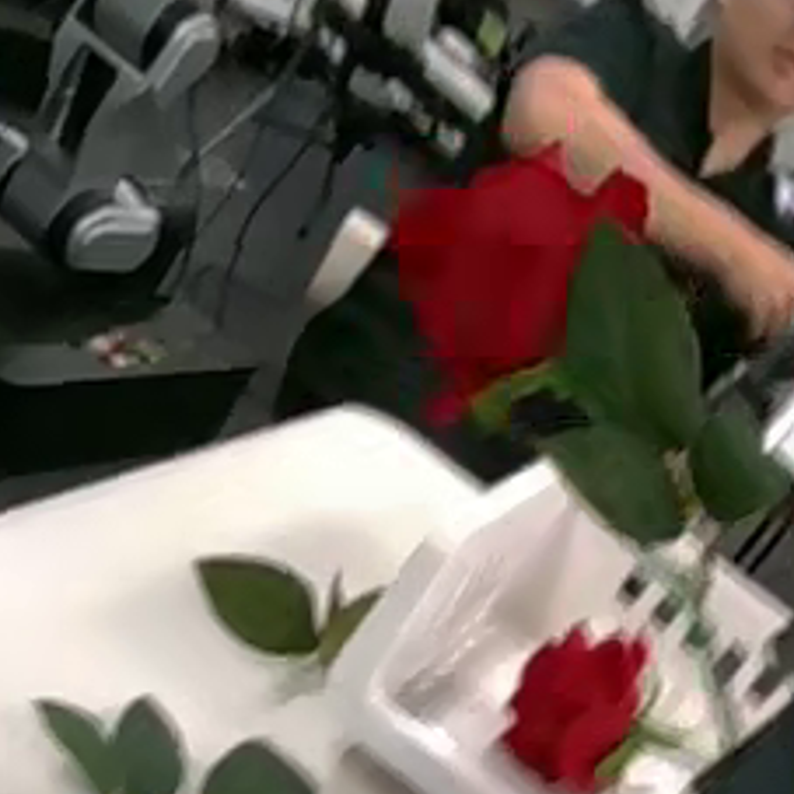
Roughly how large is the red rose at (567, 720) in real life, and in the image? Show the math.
Physical span ≈ 8.3 cm
Edge pixels: (539, 777), (610, 637)
Apparent span = √((610 - 539)² + (777 - 637)²) = 157 px
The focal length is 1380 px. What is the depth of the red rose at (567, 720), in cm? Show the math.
Depth = focal length × physical span / apparent span = 1380 × 8.3 / 157 = 73.0 cm
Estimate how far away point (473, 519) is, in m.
0.654
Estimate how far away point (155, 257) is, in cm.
244.8
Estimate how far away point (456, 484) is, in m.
1.015
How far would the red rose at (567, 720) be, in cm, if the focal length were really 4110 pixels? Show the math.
Depth = focal length × physical span / apparent span = 4110 × 8.3 / 157 = 217.3 cm
